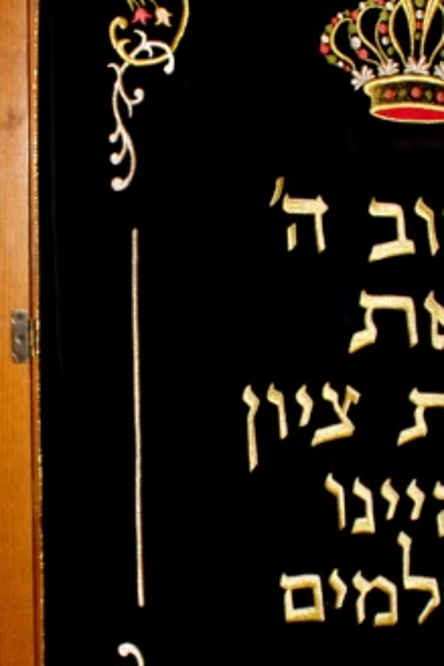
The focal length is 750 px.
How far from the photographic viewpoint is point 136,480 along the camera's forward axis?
1.30 m

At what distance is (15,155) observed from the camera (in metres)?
1.26

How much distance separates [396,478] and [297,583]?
0.25 metres

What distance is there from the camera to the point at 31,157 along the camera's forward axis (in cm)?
125

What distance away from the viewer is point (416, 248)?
4.15ft

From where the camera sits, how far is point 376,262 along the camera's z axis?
127 cm

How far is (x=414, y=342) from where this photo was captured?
128cm

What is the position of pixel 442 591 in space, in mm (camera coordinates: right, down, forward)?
(375, 437, 1331)

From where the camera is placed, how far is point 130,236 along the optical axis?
4.08 feet

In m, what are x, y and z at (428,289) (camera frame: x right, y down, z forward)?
(0.35, -0.08, 1.28)

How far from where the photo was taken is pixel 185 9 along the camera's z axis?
120cm

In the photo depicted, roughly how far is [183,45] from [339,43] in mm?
257

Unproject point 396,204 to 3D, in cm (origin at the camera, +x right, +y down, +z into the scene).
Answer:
(29, -22, 125)

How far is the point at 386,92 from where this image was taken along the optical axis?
4.00ft
